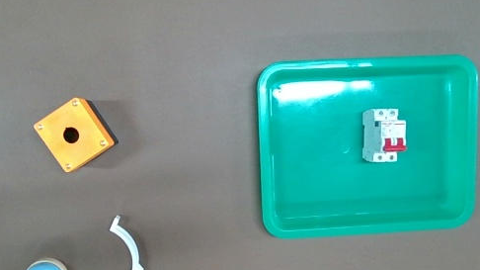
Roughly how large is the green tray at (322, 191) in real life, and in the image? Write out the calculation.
True span ≈ 33.6 cm
Opposite edges: (260, 151), (476, 141)
Span in the image = √((476 - 260)² + (151 - 141)²) = 216 px
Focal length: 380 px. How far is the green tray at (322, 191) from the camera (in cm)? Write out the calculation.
Distance from the camera = focal length · true span / span in the image = 380 · 33.6 / 216 = 59.1 cm
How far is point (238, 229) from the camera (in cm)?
60.9
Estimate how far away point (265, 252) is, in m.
0.62
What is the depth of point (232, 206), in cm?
60.4
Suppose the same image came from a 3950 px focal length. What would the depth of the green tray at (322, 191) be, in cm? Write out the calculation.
Distance from the camera = focal length · true span / span in the image = 3950 · 33.6 / 216 = 614.4 cm
